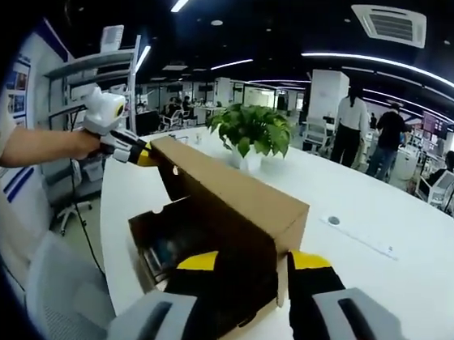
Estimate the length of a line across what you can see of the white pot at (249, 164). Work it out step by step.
Physical size: about 13.5 cm
Edge pixels: (232, 159), (261, 159)
Size in pixels = 261 - 232 = 29 px
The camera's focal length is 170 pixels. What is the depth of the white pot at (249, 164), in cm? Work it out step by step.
Distance from the camera = focal length * physical size / size in pixels = 170 * 13.5 / 29 = 79.1 cm
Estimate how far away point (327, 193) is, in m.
0.63
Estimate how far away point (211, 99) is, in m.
6.15
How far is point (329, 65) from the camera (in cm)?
406.5
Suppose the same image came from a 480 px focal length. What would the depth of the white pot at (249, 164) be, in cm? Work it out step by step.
Distance from the camera = focal length * physical size / size in pixels = 480 * 13.5 / 29 = 223.4 cm
